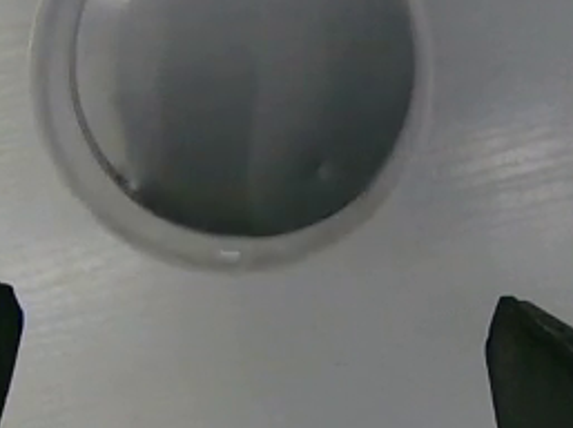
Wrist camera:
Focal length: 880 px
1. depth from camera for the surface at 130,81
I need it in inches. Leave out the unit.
10.0
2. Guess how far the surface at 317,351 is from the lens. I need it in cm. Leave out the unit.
30.3
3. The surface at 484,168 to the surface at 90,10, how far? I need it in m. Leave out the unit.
0.134
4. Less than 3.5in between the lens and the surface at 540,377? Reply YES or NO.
NO.
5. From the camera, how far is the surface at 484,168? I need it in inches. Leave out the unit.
11.3
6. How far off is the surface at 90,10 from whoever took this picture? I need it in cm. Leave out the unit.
24.4
